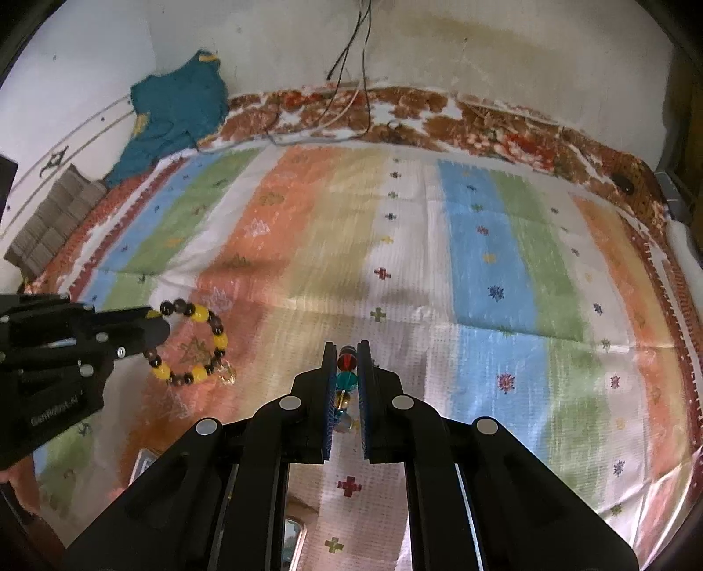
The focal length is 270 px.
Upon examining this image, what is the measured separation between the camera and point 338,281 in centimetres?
30.9

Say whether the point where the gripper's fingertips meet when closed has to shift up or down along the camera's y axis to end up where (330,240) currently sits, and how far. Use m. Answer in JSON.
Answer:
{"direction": "up", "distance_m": 0.098}

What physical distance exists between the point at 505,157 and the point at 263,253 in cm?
59.5

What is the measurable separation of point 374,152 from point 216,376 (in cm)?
49.0

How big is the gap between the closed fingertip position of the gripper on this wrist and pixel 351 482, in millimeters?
140

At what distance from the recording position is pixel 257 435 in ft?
0.206

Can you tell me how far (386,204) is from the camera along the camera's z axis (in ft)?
1.305

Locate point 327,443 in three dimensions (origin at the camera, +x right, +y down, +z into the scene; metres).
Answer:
(-0.007, 0.046, 0.070)

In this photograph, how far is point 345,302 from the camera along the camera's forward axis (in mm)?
289

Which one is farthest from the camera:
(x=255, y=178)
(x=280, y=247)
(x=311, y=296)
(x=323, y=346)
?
(x=255, y=178)

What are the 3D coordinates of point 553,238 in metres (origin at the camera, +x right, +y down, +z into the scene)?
(0.342, -0.082, 0.357)

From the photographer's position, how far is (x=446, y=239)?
349 millimetres

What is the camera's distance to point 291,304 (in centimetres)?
29.3

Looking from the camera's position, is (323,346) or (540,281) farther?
(540,281)

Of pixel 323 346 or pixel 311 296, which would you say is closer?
pixel 323 346

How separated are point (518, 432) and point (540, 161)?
0.657 metres

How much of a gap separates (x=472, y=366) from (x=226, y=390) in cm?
24.4

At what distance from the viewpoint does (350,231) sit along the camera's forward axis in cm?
36.3

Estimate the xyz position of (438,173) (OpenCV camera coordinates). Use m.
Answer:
(0.165, -0.214, 0.459)

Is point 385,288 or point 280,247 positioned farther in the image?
point 280,247

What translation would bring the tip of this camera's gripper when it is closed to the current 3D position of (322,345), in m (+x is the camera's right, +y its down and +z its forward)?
(-0.029, 0.022, 0.135)

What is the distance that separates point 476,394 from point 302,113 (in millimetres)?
772

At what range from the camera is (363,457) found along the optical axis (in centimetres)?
19.7

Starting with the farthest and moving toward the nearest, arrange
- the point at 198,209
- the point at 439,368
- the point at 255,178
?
1. the point at 255,178
2. the point at 198,209
3. the point at 439,368

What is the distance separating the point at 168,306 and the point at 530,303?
14.38 inches

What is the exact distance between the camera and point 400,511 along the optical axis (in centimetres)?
16.0

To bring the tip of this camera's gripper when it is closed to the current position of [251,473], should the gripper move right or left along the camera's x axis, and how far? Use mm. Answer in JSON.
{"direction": "left", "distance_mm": 25}
